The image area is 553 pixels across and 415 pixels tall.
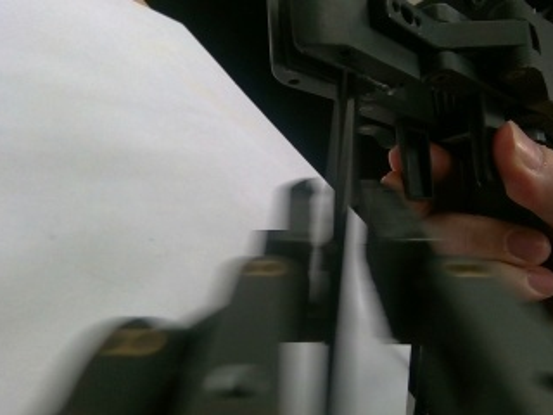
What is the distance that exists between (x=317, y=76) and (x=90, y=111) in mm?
202

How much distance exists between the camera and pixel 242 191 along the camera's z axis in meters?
0.318

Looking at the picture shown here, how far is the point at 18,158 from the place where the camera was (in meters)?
0.180

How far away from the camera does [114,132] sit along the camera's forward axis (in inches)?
9.78

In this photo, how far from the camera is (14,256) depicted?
147mm

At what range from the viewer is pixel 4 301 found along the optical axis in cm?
13.3

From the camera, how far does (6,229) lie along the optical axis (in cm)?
15.2

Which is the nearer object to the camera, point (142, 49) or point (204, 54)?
point (142, 49)

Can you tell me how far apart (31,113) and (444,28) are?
207 mm

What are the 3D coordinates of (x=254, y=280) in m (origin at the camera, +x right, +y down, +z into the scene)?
(-0.004, 0.014, 0.073)

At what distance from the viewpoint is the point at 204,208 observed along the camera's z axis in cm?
26.0

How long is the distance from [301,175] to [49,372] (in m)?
0.353

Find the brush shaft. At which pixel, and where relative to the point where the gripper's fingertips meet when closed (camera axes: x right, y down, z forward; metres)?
[336,286], offset (-0.002, 0.017, -0.019)

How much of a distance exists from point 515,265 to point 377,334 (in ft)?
0.634

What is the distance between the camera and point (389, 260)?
8.1 cm

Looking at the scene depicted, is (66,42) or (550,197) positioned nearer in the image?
(550,197)

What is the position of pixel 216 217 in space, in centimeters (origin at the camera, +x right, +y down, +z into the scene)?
(-4.1, 0.7, 26.5)

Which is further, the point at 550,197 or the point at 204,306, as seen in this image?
the point at 204,306
